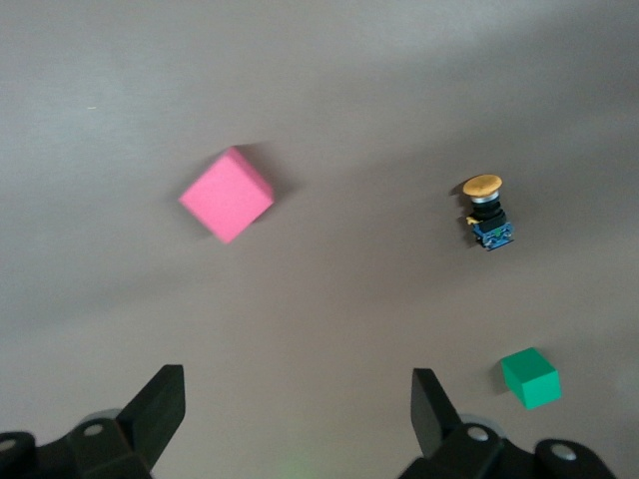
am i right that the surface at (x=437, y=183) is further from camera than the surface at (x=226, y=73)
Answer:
yes
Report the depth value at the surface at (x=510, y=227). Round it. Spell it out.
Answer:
forty-three centimetres
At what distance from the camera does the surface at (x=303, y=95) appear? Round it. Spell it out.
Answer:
thirty-eight centimetres
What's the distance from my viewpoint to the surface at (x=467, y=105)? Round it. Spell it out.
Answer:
forty centimetres
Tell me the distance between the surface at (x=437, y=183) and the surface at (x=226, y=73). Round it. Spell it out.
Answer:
twenty-five centimetres
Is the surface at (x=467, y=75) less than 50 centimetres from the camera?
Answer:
yes
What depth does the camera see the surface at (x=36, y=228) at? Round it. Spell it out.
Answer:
thirty-nine centimetres
